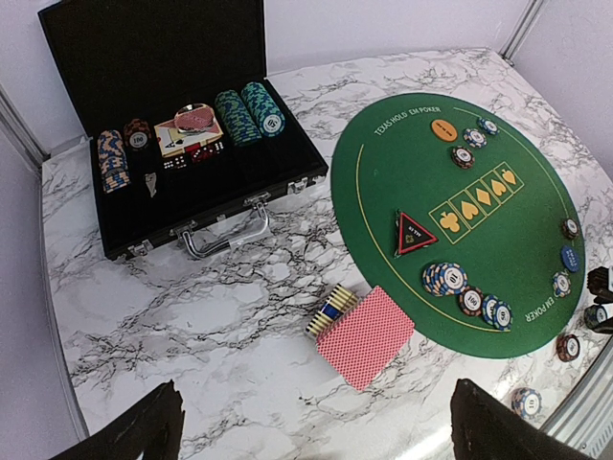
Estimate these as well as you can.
### Compute the depth of pixel (47, 363) in camera coordinates.
[A] 27.8 cm
[B] 50.0 cm
[C] 15.5 cm
[D] 89.9 cm
A

### In the actual world, pixel (51, 92) is how far from pixel (420, 421)?
[A] 42.4 cm
[B] 66.7 cm
B

### depth of pixel (341, 181)
[A] 17.6 cm
[B] 43.8 cm
[C] 27.7 cm
B

### Need to know the nearer one: pixel (420, 421) or pixel (99, 146).
[A] pixel (420, 421)
[B] pixel (99, 146)
A

### Estimate how far from the lens pixel (32, 208) is.
[A] 3.9 cm
[B] 8.3 cm
[C] 17.7 cm
[D] 37.7 cm
D

### Which lies at the greater depth: pixel (374, 90) or pixel (51, 92)?
[A] pixel (51, 92)
[B] pixel (374, 90)
B

